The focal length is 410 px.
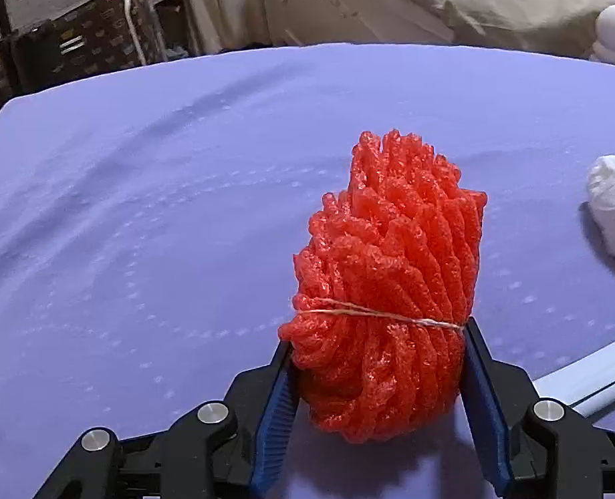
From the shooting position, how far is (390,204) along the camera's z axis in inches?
3.78

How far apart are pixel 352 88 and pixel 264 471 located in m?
0.237

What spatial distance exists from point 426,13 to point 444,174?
0.449 m

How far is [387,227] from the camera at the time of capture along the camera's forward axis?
0.094 m

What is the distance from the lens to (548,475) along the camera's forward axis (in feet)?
0.182

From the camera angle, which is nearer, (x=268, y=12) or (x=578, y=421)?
(x=578, y=421)

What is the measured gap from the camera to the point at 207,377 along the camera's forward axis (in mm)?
140

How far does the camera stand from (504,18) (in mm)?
340

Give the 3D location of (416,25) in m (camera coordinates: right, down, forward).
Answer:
(0.142, -0.314, 0.498)

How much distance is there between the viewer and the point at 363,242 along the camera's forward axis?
0.307 ft

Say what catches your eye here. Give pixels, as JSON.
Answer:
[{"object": "thin rubber band", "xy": [393, 316]}]

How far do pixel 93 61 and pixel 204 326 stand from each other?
0.945 metres

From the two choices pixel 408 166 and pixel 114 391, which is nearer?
pixel 408 166

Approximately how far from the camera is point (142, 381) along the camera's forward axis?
0.142 meters

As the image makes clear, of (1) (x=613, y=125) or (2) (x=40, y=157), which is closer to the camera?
(1) (x=613, y=125)

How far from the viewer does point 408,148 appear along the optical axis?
0.350ft

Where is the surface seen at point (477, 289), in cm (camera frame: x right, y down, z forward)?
(6.3, 1.6, 14.5)

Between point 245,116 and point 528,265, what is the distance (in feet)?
0.612
